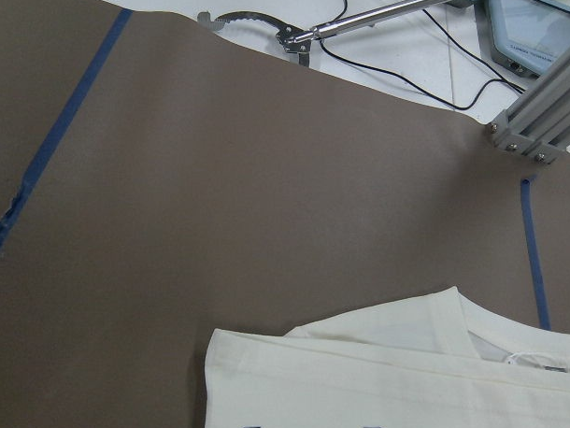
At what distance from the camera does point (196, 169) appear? 32.9 centimetres.
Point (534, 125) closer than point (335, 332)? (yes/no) No.
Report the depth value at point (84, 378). 24.0 centimetres.
